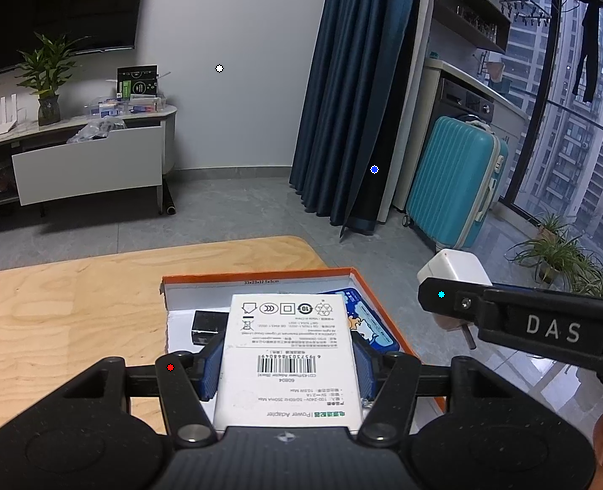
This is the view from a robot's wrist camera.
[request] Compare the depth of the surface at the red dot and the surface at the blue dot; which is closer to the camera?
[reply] surface at the red dot
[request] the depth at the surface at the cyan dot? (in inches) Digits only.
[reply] 6.4
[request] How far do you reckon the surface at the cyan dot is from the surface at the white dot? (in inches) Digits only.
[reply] 58.4
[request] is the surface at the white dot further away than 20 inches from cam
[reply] Yes
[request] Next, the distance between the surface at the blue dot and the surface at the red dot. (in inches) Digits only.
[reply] 48.9
